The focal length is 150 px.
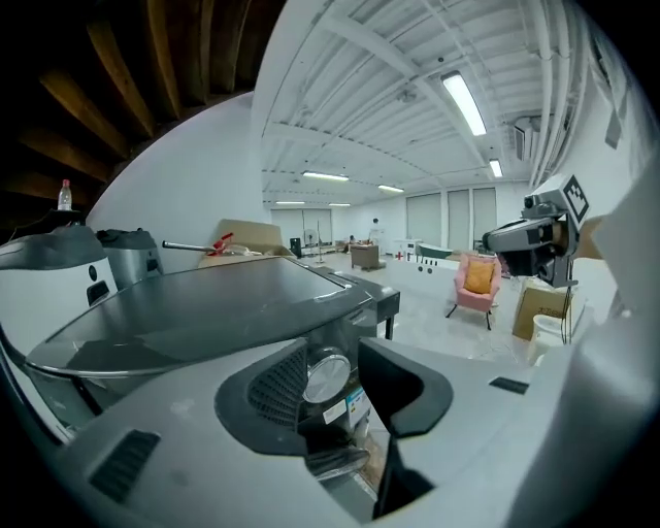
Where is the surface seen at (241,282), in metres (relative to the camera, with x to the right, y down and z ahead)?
(-0.194, 0.040, 0.306)

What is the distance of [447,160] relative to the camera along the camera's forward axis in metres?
2.651

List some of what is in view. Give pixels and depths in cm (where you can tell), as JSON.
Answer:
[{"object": "orange cushion", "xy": [477, 274]}, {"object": "white appliance", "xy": [52, 272]}, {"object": "silver dial", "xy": [328, 377], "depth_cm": 14.5}, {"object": "cardboard box", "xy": [539, 306]}, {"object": "washing machine", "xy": [207, 306], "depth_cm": 18.6}]

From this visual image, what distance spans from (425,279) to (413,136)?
101.91 inches

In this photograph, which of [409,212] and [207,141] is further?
[409,212]

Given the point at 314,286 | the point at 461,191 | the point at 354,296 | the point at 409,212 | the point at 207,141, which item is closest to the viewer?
the point at 354,296

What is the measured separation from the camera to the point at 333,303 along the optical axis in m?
0.194

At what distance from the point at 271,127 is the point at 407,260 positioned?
3282mm

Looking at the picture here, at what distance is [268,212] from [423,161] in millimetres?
5141

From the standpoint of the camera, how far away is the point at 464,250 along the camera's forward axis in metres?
4.173

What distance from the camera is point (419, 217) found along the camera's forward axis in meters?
5.172

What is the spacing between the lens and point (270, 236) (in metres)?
1.417

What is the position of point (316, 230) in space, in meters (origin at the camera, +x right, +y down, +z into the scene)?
(-0.587, -1.218, 5.655)

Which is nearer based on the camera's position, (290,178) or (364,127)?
(364,127)

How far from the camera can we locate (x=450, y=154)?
2363mm

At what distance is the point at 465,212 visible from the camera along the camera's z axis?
3920 mm

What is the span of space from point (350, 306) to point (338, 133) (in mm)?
2780

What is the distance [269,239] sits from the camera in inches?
54.89
